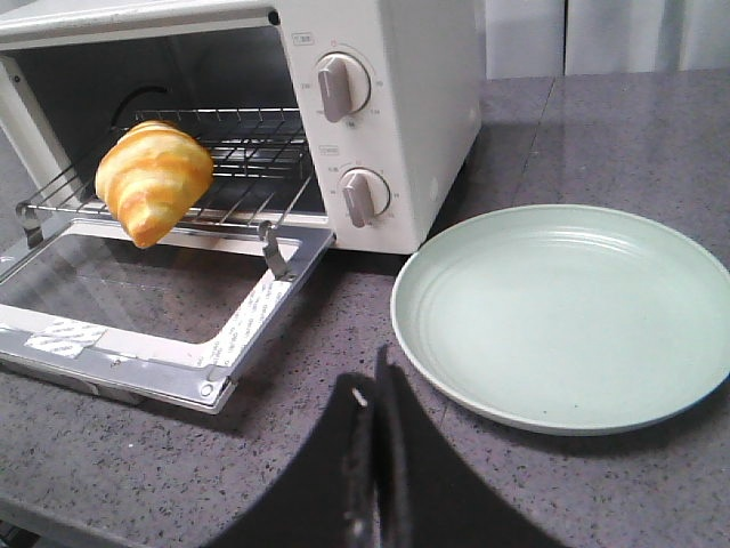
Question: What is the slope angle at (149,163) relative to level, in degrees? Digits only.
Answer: 28

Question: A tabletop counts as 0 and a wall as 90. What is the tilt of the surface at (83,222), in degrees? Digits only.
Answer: 12

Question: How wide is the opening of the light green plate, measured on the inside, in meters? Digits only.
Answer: 0.189

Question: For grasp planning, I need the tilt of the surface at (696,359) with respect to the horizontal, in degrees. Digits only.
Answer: 36

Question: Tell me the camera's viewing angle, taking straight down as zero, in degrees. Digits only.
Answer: 53

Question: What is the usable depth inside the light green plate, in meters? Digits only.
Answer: 0.024

